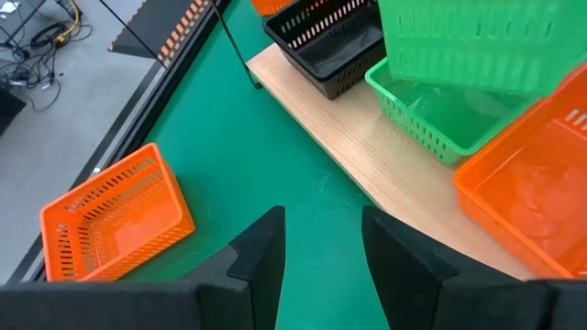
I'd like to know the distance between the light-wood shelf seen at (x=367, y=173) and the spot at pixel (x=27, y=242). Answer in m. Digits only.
2.035
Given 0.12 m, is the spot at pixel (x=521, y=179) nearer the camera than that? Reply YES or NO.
NO
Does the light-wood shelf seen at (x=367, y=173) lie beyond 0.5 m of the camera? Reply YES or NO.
NO
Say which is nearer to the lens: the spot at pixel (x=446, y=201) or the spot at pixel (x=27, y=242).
spot at pixel (x=446, y=201)
